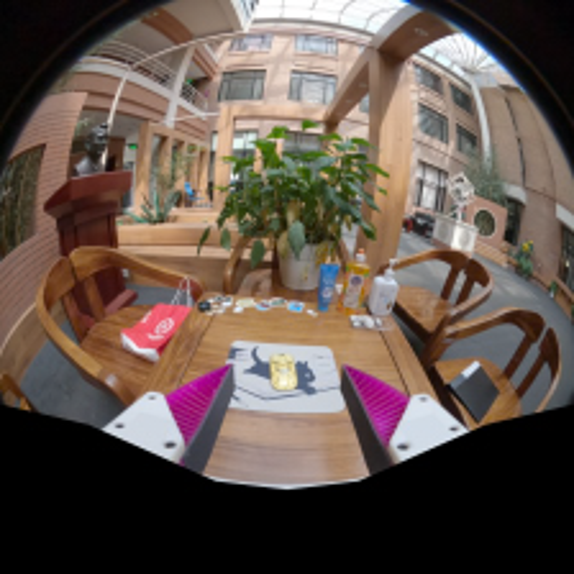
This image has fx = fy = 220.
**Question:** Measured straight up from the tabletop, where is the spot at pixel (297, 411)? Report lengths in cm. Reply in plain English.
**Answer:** It's 0.0 centimeters up.

